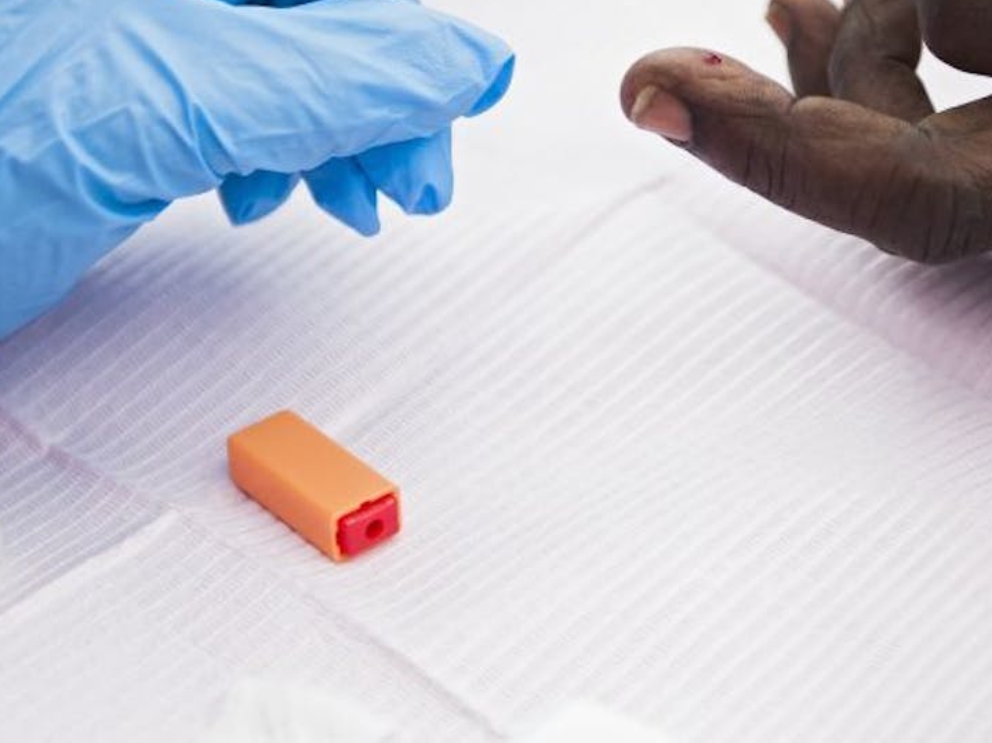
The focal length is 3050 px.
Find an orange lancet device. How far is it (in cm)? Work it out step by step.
Location: (315, 484)
Edge pixels: (232, 433), (391, 535)
Apparent size = √((391 - 232)² + (535 - 433)²) = 189 px
Actual size ≈ 4.0 cm
Distance from the camera = focal length · actual size / apparent size = 3050 · 4.0 / 189 = 64.6 cm
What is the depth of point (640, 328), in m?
0.704
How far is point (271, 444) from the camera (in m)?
0.655
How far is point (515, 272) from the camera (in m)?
0.716
